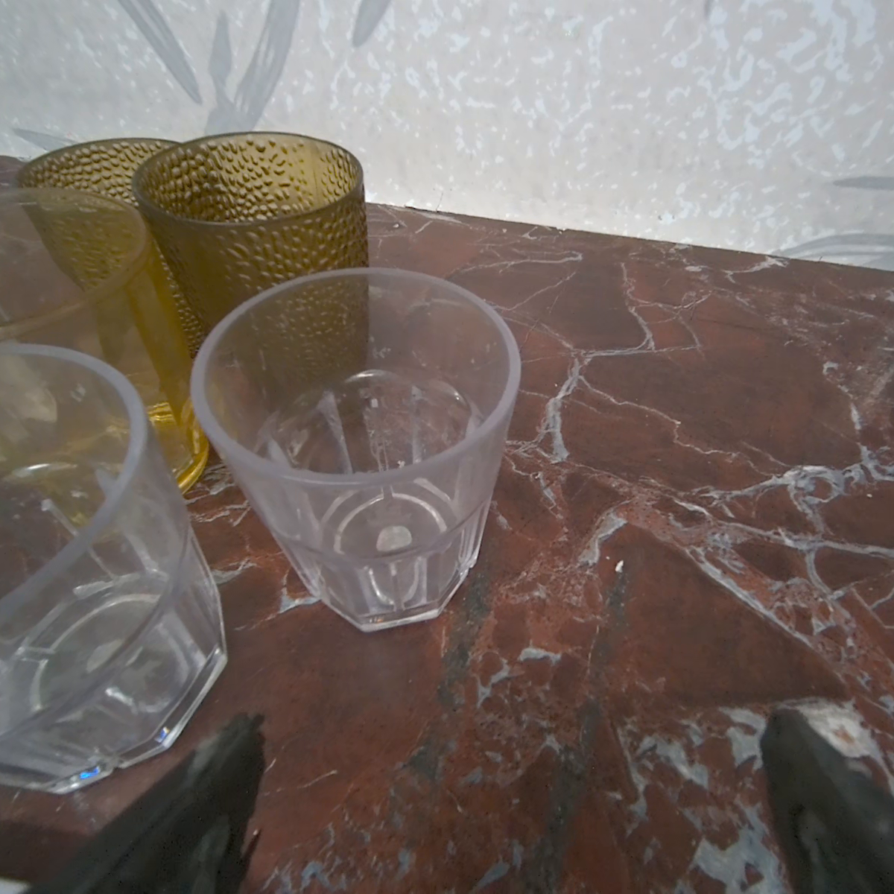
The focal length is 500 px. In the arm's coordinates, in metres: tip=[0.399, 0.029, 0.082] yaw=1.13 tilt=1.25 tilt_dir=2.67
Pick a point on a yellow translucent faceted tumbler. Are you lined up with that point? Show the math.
Yellow translucent faceted tumbler: at (96, 165)
Spot straight below the gripper: (490, 825)
Offset right in the image: about -0.194 m
Offset up in the image: about 0.217 m
Image right, in the arm's axes = (cos(yaw), sin(yaw)) = (cos(1.13), sin(1.13)) = (0.427, 0.904)
Image up, in the arm's axes = (-sin(yaw), cos(yaw)) = (-0.904, 0.427)
Move = offset right * image right + offset up * image up = -0.194 * (0.427, 0.904) + 0.217 * (-0.904, 0.427) = (-0.279, -0.083) m
New position = tip + move = (0.399, 0.029) + (-0.279, -0.083) = (0.120, -0.054) m
Length of the move = sqrt((-0.279)^2 + (-0.083)^2) = 0.291 m
Lined up (within 0.02 m)? 0.291 >= 0.02, so no
